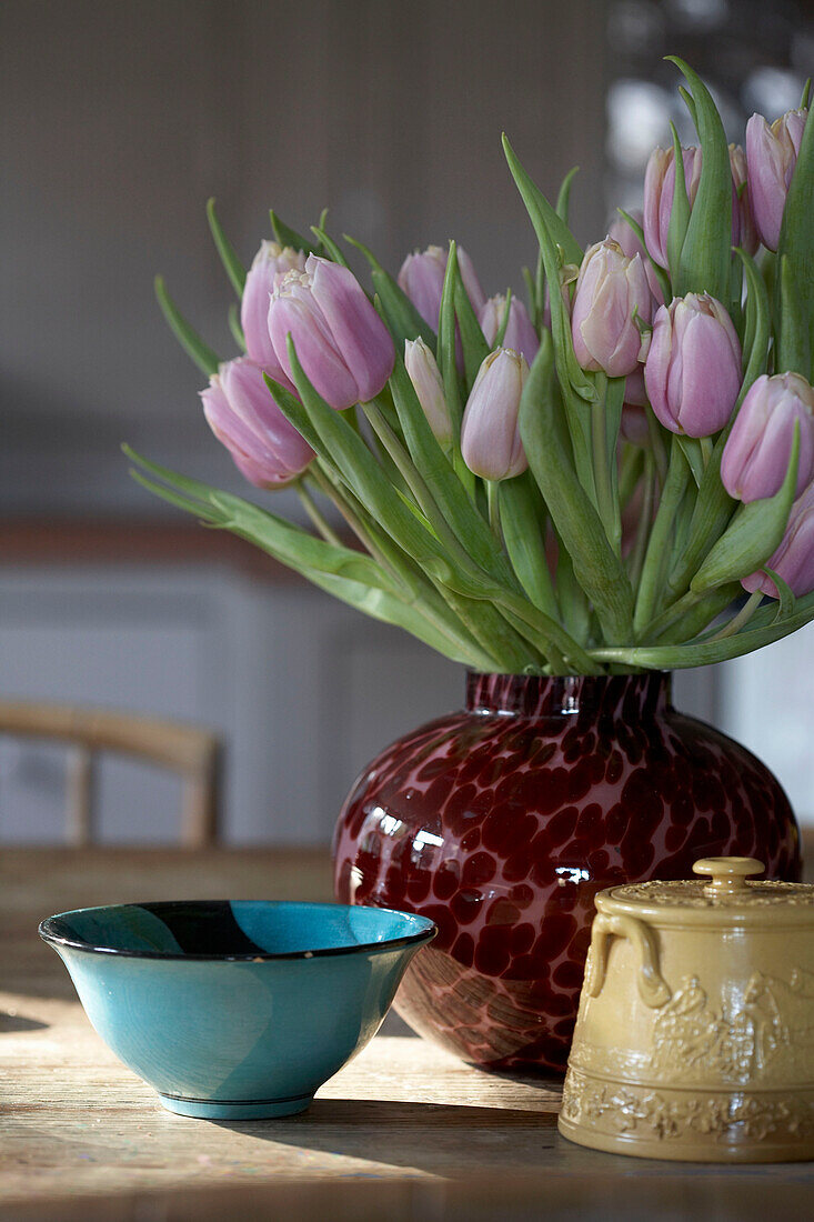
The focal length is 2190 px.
Prompt: What distance is there between the turquoise bowl at <238, 992> and the green leaf at <315, 561>? Reply in plain English.
Response: They're about 22.7cm apart.

Prompt: Is the bowl foot out past 100cm from the camera? (yes/no)
Response: No

Prompt: Report the depth value at the turquoise bowl. Reply in plain English.
Response: 80.8cm or so.

Prompt: In this picture, how far from the camera is the dark red glass vase? Reply in plain English.
Response: The camera is 88.4cm from the dark red glass vase.

Prompt: At what distance from the camera does pixel <737, 638> appear? Reply in plain English.
Response: Maybe 89.3cm.

Prompt: Which is nearer to the camera, would you say: the bowl rim or the green leaf at <315, 561>? Reply in plain English.
Response: The bowl rim is nearer.

Prompt: i need the depth for pixel <536, 1050>
Reply in plain English.
Response: Its depth is about 91.5cm.

